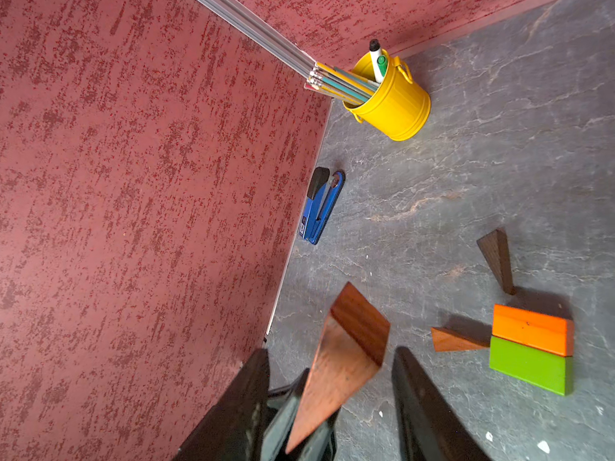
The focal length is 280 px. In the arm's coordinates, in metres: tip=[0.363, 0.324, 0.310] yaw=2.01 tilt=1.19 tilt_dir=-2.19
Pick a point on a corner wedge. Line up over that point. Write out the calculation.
Corner wedge: at (497, 262)
Going straight down, the gripper lands at: (344, 366)
Error right in the picture ≈ -0.027 m, after correcting for the viewing angle (in raw pixels, the point is right of the landing spot)
Error up in the picture ≈ 0.093 m
Picture right, in the arm's axes = (cos(yaw), sin(yaw)) = (cos(2.01), sin(2.01)) = (-0.425, 0.905)
Picture up, in the arm's axes = (-sin(yaw), cos(yaw)) = (-0.905, -0.425)
Move = error right × picture right + error up × picture up = -0.027 × (-0.425, 0.905) + 0.093 × (-0.905, -0.425) = (-0.073, -0.064) m
Target = tip + move = (0.363, 0.324) + (-0.073, -0.064) = (0.290, 0.260) m
Length of the move = √((-0.073)² + (-0.064)²) = 0.097 m
Lined up already (within 0.02 m)? 0.097 ≥ 0.02, so no
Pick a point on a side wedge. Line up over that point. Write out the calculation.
Side wedge: at (455, 340)
Going straight down, the gripper lands at: (344, 366)
Error right in the picture ≈ -0.090 m, after correcting for the viewing angle (in raw pixels, the point is right of the landing spot)
Error up in the picture ≈ 0.023 m
Picture right, in the arm's axes = (cos(yaw), sin(yaw)) = (cos(2.01), sin(2.01)) = (-0.425, 0.905)
Picture up, in the arm's axes = (-sin(yaw), cos(yaw)) = (-0.905, -0.425)
Move = error right × picture right + error up × picture up = -0.090 × (-0.425, 0.905) + 0.023 × (-0.905, -0.425) = (0.017, -0.091) m
Target = tip + move = (0.363, 0.324) + (0.017, -0.091) = (0.380, 0.233) m
Length of the move = √(0.017² + (-0.091)²) = 0.093 m
Lined up already (within 0.02 m)? 0.093 ≥ 0.02, so no
